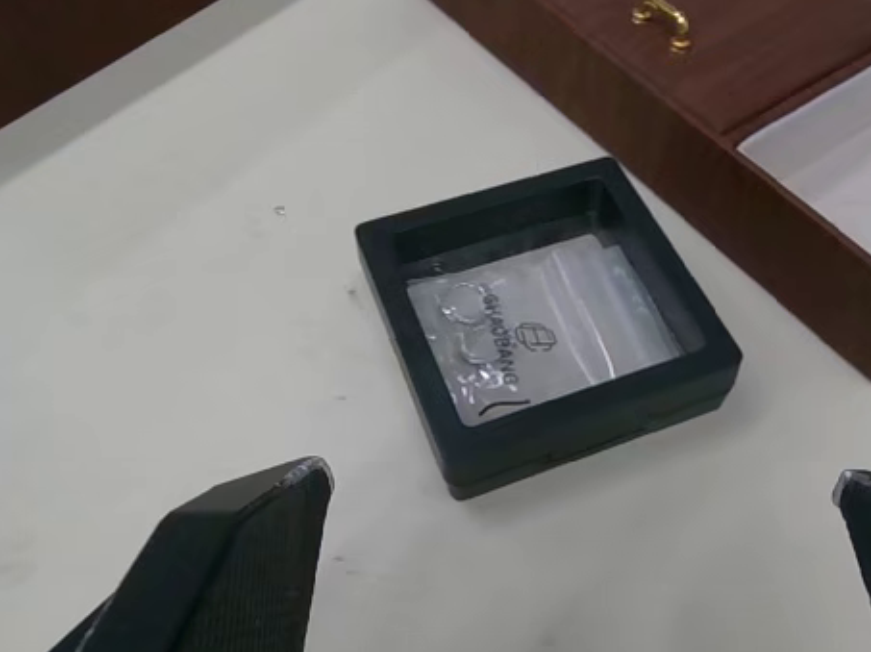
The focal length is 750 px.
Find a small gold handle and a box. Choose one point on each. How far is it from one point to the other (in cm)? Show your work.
Small gold handle: at (652, 6), depth ≈ 19.9 cm
Box: at (506, 416), depth ≈ 15.2 cm
Offset in the image plane ≈ 11.7 cm
Depth offset = 19.9 − 15.2 = 4.7 cm
Distance = √(offset in the image plane² + depth offset²) = √(11.7² + 4.7²) = 12.6 cm
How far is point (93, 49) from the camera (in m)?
0.22
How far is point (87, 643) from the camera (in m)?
0.06
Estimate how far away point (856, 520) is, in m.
0.10
